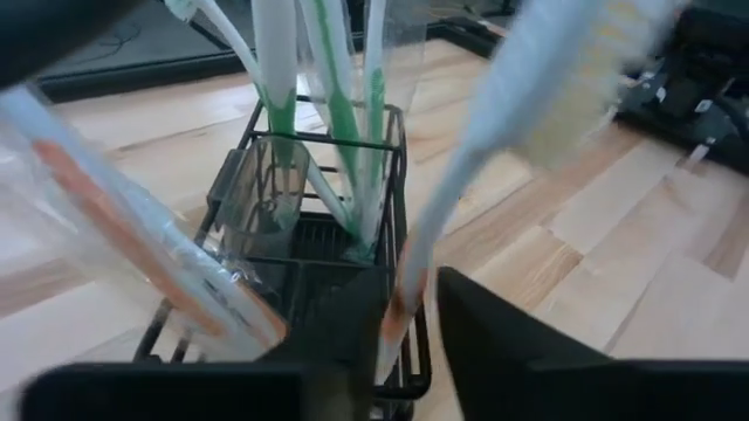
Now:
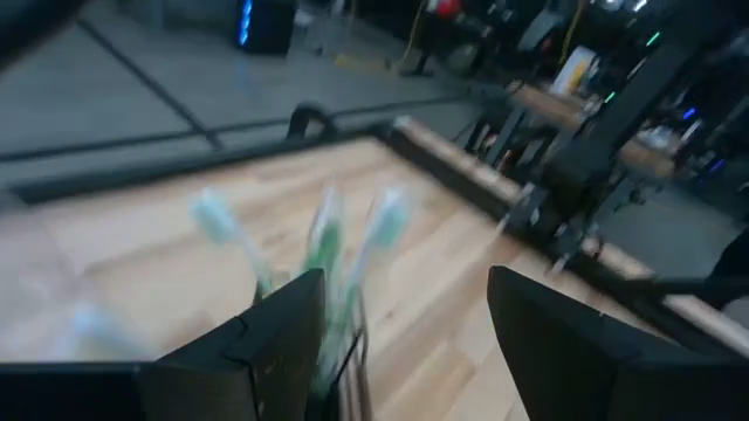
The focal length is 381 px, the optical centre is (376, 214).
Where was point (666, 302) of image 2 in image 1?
out of view
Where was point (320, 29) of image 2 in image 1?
out of view
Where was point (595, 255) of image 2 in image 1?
out of view
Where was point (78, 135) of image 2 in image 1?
hidden
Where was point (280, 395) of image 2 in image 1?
on the gripper
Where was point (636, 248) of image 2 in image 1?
out of view
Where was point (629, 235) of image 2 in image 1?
out of view
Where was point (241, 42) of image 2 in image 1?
out of view
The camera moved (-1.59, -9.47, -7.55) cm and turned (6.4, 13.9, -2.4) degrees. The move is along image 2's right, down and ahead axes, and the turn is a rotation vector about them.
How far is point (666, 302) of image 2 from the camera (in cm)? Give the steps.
Match in image 1: out of view, so can't triangulate
Depth by eye ≈ 58.8 cm
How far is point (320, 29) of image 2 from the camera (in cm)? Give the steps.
Match in image 1: out of view, so can't triangulate
Depth by eye ≈ 473.6 cm
